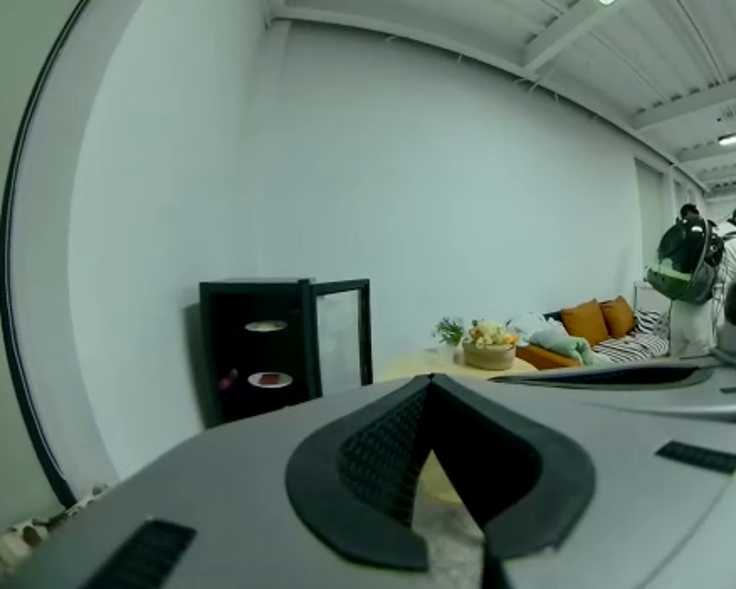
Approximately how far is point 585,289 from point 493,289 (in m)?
1.071

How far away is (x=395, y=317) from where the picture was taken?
1.557m

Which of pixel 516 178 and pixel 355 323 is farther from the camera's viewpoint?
pixel 516 178

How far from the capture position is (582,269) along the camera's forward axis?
1.720m

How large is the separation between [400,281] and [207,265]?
3.329 feet

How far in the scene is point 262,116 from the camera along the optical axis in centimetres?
125.3

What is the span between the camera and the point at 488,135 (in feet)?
4.770

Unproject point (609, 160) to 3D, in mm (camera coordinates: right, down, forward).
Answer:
(2479, -1354, 1641)

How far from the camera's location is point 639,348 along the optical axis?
125.3 cm

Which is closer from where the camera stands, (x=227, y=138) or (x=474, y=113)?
(x=227, y=138)

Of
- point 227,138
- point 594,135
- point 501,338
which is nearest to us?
point 501,338

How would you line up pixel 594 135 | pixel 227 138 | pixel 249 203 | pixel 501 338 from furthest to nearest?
pixel 594 135
pixel 249 203
pixel 227 138
pixel 501 338

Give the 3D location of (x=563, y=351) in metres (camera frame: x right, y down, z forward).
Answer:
(1.085, 0.372, 1.178)

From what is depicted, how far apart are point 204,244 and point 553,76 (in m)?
2.799

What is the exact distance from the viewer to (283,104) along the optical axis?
4.200 feet

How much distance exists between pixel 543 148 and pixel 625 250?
5.143 feet

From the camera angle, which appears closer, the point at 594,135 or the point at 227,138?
the point at 227,138

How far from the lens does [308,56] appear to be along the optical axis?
1.239 meters

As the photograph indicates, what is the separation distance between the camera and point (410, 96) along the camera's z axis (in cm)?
135.6

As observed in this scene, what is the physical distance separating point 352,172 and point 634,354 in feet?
7.685

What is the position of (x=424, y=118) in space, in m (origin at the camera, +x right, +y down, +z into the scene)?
(0.329, -1.160, 1.389)

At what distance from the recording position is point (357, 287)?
1094 millimetres

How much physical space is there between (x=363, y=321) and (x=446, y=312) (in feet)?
2.235
